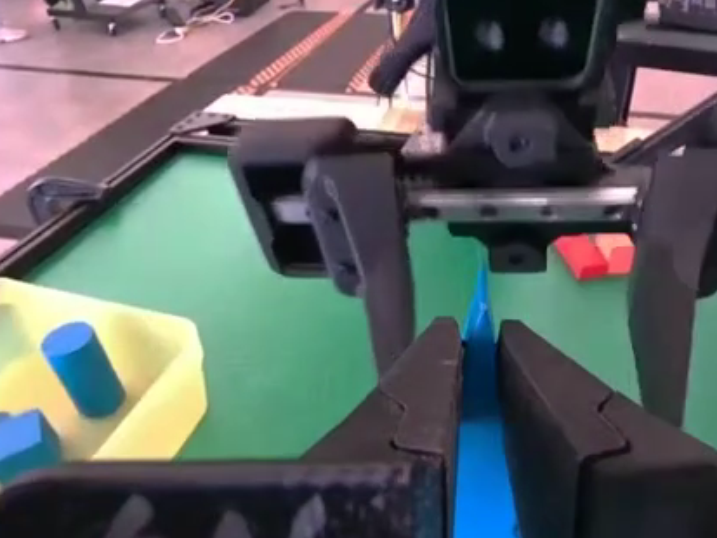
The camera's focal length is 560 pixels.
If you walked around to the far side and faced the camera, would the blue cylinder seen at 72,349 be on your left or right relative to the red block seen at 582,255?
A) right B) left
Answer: A)
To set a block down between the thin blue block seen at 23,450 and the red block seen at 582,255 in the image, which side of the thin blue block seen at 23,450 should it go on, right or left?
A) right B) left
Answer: A)
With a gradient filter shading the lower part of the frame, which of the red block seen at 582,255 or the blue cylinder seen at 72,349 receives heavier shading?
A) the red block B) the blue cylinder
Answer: B)
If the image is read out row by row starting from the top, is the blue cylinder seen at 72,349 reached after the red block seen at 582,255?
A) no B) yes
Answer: B)
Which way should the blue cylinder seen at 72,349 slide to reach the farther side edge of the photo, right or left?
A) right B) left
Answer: A)
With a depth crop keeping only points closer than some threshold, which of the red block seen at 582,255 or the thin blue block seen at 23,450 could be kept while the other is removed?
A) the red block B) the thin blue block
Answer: B)
